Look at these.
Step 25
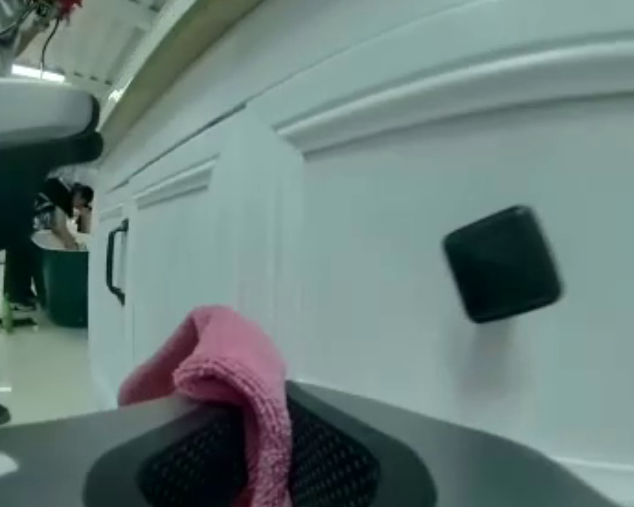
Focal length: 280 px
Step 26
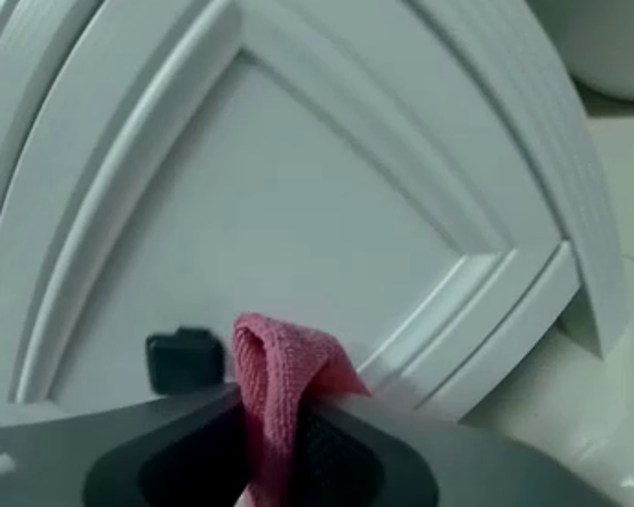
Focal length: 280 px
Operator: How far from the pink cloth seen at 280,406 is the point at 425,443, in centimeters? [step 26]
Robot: 4.5 centimetres
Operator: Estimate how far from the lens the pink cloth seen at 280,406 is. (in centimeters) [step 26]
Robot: 8.4 centimetres
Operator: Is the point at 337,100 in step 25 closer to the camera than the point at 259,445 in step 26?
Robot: no
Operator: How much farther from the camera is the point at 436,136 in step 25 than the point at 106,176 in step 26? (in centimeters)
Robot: 2.9 centimetres
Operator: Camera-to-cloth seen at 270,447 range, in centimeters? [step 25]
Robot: 8.4 centimetres
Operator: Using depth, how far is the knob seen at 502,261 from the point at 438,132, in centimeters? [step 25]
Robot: 5.5 centimetres
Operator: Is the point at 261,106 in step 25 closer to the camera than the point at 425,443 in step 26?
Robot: no
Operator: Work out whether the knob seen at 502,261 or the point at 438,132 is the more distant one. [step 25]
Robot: the point at 438,132
